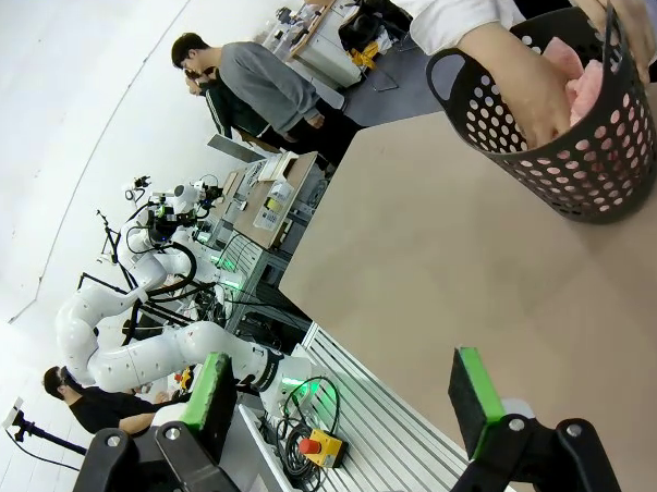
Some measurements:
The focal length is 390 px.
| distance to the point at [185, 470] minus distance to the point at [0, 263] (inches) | -120 |
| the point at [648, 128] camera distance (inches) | 12 |
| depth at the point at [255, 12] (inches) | 141 |
